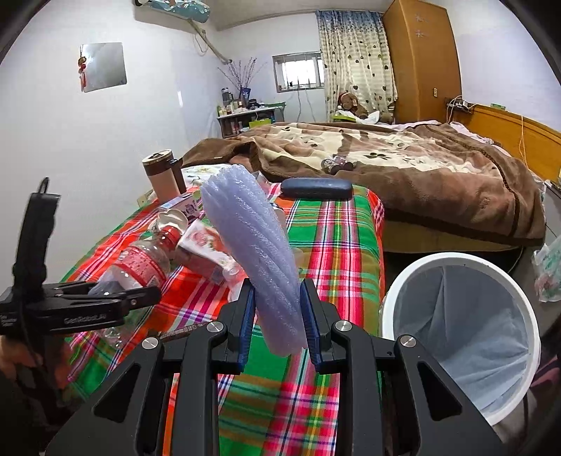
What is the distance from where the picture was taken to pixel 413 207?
0.544 m

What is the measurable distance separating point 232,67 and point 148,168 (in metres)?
2.654

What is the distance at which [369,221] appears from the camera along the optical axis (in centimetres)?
33.6

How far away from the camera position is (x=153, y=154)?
482 millimetres

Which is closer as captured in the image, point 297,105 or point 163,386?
point 163,386

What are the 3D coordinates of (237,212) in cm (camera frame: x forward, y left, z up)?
(10.9, 1.9, 1.0)

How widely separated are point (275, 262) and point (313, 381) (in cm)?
11.6

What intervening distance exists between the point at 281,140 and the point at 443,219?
2.866 ft

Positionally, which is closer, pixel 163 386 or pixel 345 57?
pixel 163 386

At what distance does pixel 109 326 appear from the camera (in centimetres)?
10.9

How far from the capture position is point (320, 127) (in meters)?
1.469

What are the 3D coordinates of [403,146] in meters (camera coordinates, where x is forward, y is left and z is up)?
(1.001, -0.731, 0.493)

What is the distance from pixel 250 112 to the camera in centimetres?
222.7

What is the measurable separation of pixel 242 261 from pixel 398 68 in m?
2.691

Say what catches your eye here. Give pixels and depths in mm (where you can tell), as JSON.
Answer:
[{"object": "white trash bin", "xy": [518, 291]}, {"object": "pale purple foam net sleeve", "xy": [252, 238]}, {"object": "bottle", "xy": [140, 263], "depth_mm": 181}]

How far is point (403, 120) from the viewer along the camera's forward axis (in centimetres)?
185.3

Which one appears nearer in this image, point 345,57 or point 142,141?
point 142,141

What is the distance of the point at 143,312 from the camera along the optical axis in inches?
8.92
